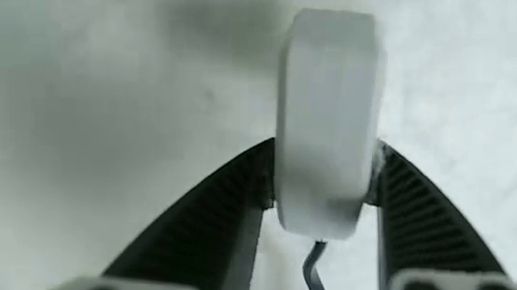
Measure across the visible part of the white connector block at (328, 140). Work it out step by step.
Physical span ≈ 6.1 cm
Edges: (325, 240), (332, 11)
Apparent span = sqrt((332 - 325)^2 + (240 - 11)^2) = 229 px
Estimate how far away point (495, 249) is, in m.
0.164
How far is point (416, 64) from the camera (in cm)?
13.9
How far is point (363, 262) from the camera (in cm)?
16.8
